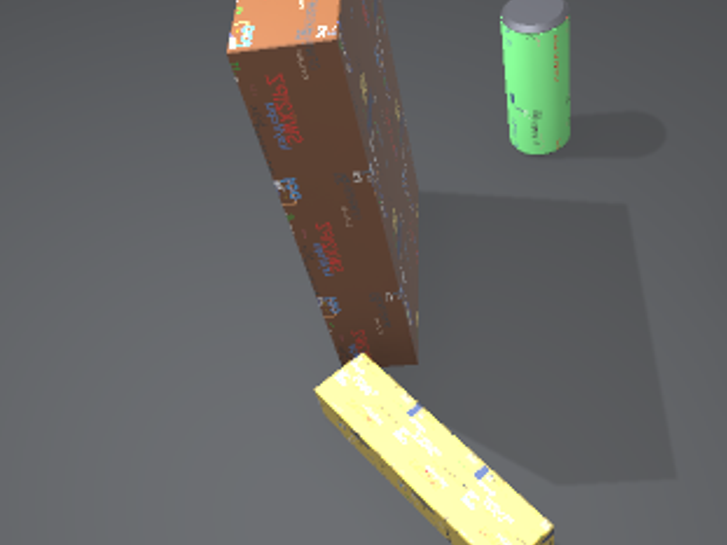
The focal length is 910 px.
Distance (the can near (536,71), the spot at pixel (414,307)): 0.215 metres
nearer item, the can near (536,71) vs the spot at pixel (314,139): The spot at pixel (314,139)
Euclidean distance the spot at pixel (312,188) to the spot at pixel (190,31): 0.552 metres
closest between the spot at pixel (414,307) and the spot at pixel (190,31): The spot at pixel (414,307)
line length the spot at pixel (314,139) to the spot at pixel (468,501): 0.243 metres
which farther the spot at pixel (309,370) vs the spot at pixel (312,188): The spot at pixel (309,370)
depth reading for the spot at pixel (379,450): 0.599 metres
